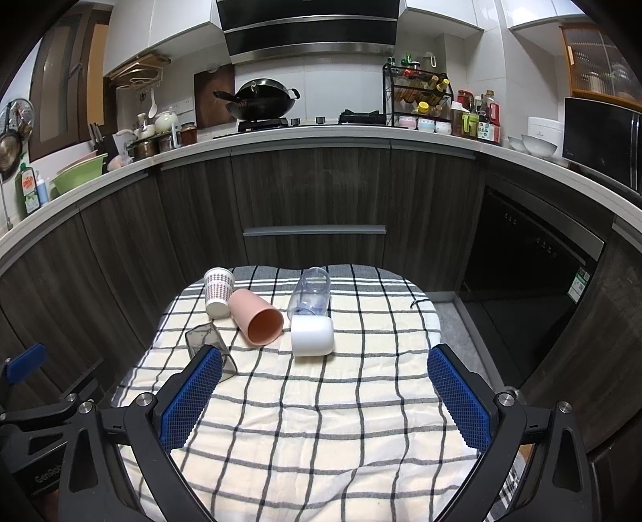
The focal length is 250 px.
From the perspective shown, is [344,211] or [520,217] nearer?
[520,217]

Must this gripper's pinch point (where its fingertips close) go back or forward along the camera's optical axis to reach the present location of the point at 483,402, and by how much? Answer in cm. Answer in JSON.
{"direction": "back", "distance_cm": 6.6}

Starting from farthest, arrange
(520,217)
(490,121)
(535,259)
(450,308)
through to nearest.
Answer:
(450,308) > (490,121) > (520,217) > (535,259)

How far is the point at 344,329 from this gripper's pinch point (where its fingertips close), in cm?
33.5

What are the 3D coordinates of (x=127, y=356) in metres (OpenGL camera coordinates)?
(-0.758, -0.311, -0.689)

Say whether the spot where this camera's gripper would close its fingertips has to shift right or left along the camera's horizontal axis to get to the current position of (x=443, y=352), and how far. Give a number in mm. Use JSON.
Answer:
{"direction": "right", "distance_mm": 51}

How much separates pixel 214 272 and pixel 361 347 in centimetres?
34.5

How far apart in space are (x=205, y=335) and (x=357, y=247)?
2.535 ft

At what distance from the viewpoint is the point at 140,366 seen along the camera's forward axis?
358mm

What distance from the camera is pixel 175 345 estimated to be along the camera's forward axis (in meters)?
0.41

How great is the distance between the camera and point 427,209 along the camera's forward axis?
92.4 cm

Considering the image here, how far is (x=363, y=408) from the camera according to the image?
0.32 meters

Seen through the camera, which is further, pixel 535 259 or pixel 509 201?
pixel 509 201

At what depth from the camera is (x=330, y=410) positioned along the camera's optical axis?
31.7 centimetres

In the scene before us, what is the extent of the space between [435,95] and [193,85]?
1.41 metres

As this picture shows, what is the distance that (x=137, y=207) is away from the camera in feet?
2.49

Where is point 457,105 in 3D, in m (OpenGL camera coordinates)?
(0.663, 0.852, -0.886)

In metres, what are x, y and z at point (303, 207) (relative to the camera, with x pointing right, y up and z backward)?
(-0.081, 0.269, -0.946)

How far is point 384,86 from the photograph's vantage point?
1.07 metres

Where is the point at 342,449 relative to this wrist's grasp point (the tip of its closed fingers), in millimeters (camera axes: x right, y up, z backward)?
(23, -191, -137)

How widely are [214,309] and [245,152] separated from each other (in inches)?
25.23

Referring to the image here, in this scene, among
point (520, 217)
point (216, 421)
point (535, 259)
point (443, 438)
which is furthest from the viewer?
point (520, 217)

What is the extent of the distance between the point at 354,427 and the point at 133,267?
956 millimetres

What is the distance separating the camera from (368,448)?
0.26 meters

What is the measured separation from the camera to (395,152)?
0.80 meters

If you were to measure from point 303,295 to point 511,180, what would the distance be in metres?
0.78

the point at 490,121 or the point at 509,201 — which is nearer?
the point at 509,201
